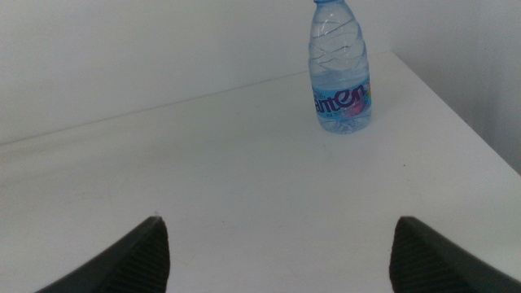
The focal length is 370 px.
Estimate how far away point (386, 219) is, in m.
0.314
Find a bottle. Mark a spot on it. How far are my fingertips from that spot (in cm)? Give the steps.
Where the fingertips would meet: pixel (278, 247), depth ≈ 11.9 cm
Bottle: pixel (339, 64), depth ≈ 39.1 cm
Forward = object depth - fingertip depth = 39.1 - 11.9 = 27.2 cm
Right of the fingertips ≈ 8.2 cm
Down from the fingertips ≈ -12.1 cm
Straight-line distance = √(forward² + right² + down²) = √(27.2² + 8.2² + (-12.1)²) = 30.9 cm
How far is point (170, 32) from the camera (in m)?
0.566
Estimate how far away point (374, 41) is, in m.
0.598
